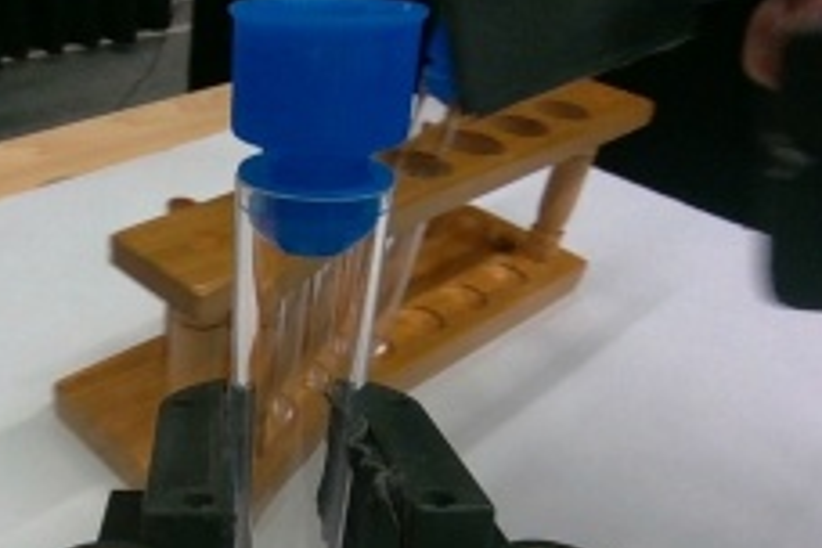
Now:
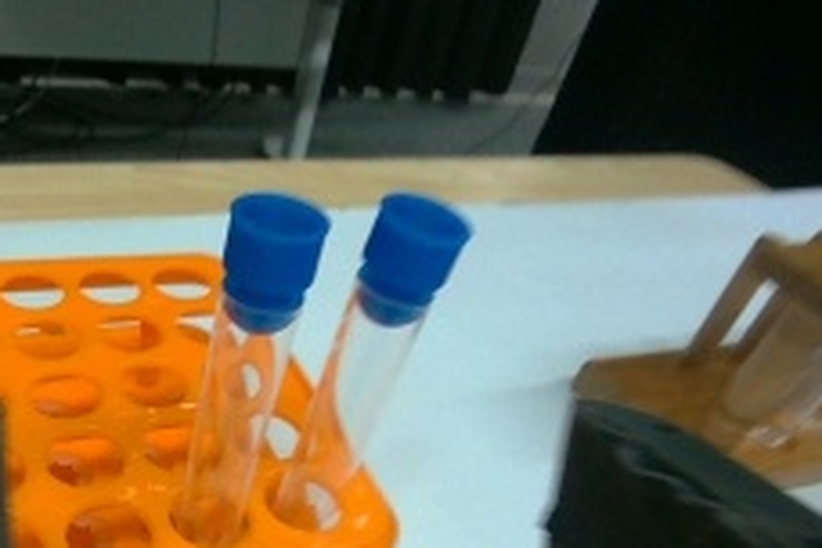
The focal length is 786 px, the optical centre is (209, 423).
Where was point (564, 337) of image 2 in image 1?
[61, 346]
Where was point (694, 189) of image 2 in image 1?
hidden
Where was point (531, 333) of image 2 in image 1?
[21, 354]
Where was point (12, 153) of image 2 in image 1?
out of view
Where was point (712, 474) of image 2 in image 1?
on the gripper
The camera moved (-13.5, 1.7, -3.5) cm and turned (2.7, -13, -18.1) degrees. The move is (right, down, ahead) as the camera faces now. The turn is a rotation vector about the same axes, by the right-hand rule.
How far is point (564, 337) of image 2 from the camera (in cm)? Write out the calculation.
Match in image 1: (61, 346)
Lens distortion: small
Without the rotation = (61, 346) rotated by (-2.7, 13, 18.1) degrees = (263, 370)
Parallax in x = 263 − 564 = -301 px
Pixels from centre = 263 − 209 = 54 px
Depth = (focal length × move right − pixels from centre × move ahead) / parallax = (786 × (-13.5) − 54 × (-3.5)) / (-301) = (-10611 − (-189)) / (-301) = -10422 / (-301) = 34.6 cm
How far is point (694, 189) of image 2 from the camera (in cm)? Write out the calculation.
Match in image 1: hidden, so can't triangulate
Depth ≈ 55.9 cm
